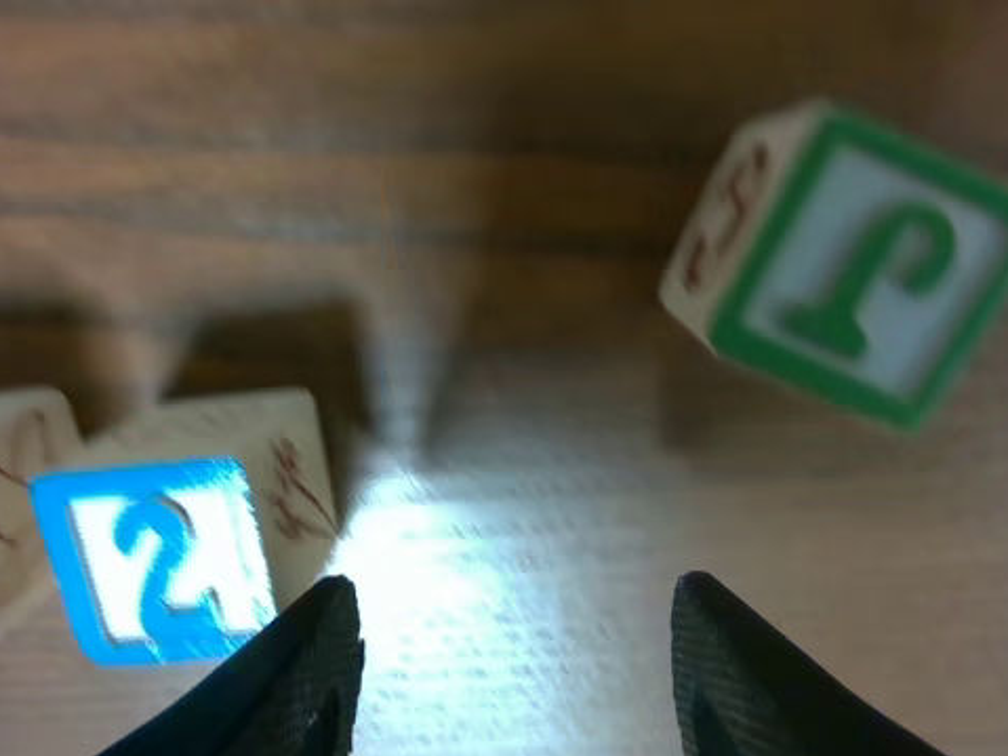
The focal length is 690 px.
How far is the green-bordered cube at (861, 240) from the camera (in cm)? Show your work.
Actual span ≈ 2.9 cm
Edge pixels: (790, 383), (910, 142)
Span in pixels = sqrt((910 - 790)^2 + (383 - 142)^2) = 269 px
Depth = focal length * actual span / span in pixels = 690 * 2.9 / 269 = 7.4 cm
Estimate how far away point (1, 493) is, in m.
0.103
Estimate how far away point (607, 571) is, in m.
0.123
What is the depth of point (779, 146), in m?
0.081
